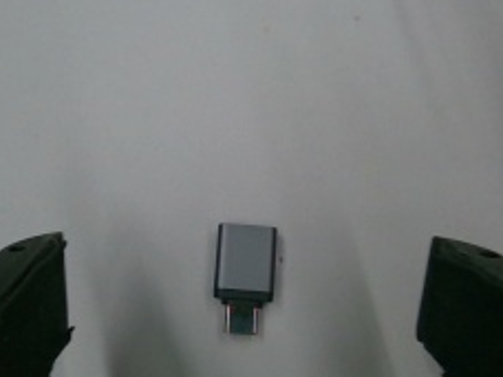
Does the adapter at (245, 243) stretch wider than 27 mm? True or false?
False.
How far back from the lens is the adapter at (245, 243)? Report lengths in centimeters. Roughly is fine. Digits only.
12
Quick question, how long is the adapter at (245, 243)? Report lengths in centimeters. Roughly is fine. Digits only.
3
